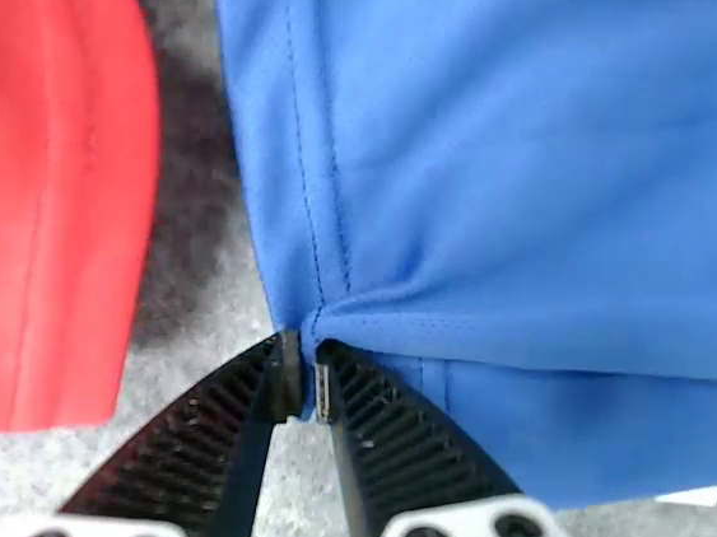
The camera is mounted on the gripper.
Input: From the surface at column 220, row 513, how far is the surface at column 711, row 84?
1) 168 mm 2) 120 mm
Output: 2)
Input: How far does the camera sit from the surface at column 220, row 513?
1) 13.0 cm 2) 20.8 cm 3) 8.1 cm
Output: 3)
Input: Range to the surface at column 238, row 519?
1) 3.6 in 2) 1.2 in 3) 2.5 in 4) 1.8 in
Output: 1)
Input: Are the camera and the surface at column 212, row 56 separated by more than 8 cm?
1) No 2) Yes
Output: 2)
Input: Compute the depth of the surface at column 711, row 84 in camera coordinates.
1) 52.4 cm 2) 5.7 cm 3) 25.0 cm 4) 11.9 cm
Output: 4)
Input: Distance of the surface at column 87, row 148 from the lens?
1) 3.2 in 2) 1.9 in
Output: 1)
